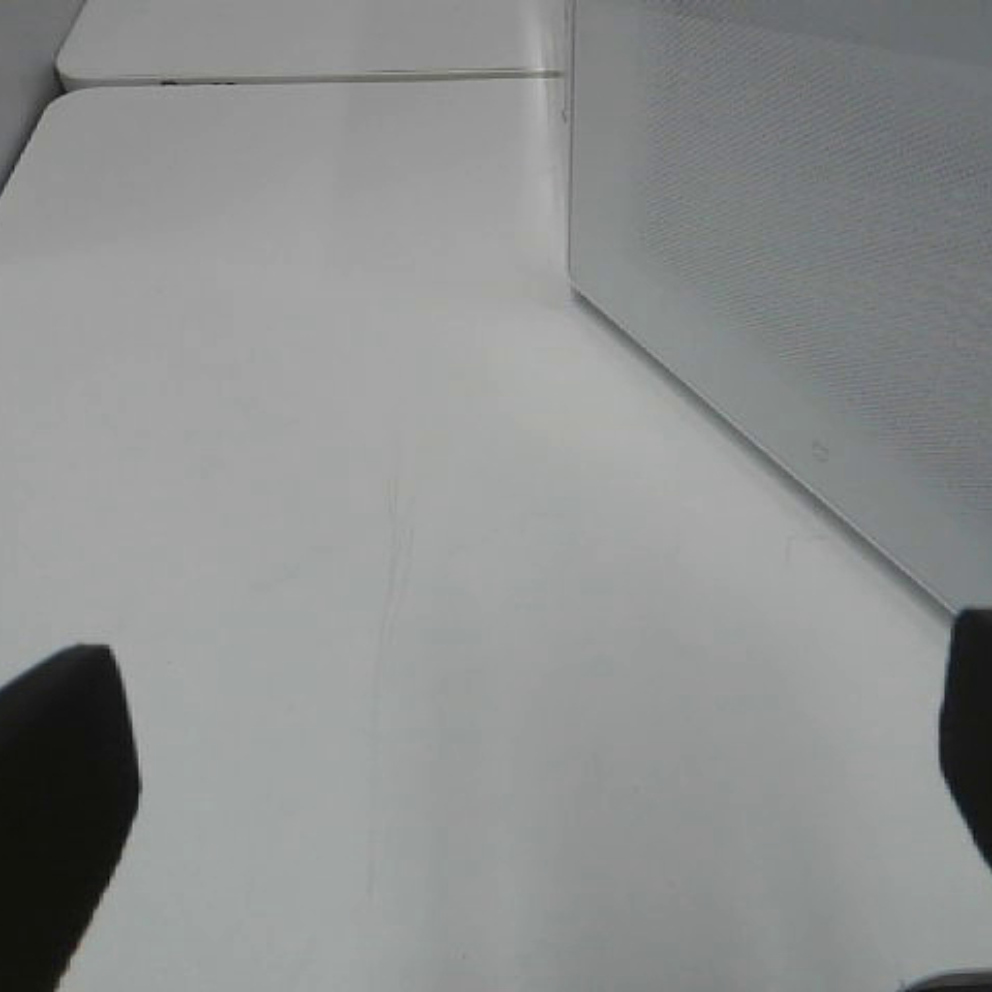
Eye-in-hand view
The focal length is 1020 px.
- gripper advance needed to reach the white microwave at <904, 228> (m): 0.23
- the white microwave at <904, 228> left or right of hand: right
